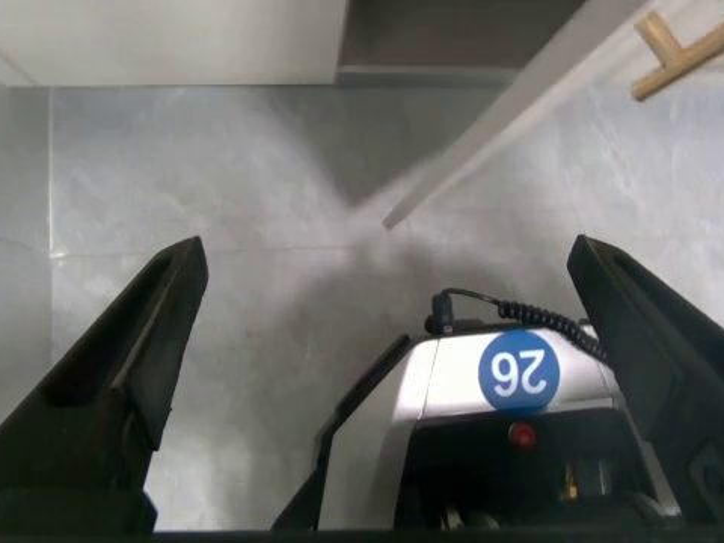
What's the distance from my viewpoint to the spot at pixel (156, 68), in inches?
around 23.9 in
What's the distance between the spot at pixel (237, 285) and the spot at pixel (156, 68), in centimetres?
around 32.0 cm
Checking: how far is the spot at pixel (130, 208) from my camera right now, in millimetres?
around 746 mm
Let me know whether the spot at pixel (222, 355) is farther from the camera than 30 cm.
yes
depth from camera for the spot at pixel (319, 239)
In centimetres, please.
around 78.6 cm
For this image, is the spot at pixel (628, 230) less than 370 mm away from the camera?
no
